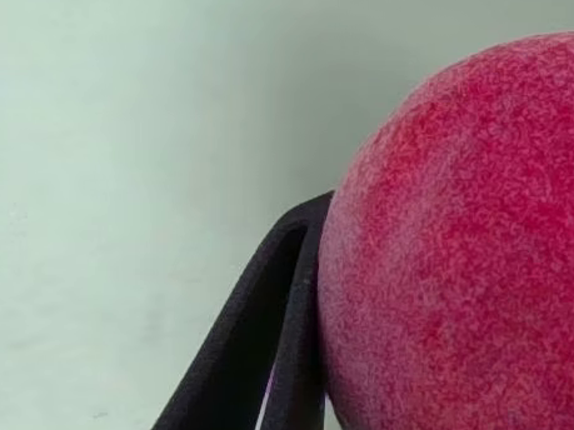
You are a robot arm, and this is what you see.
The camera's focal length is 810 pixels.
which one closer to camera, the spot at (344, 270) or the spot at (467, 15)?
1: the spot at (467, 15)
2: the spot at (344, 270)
2: the spot at (344, 270)
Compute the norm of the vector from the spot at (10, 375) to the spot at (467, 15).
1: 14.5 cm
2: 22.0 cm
1: 14.5 cm
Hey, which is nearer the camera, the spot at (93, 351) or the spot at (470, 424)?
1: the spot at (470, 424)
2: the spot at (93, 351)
1: the spot at (470, 424)
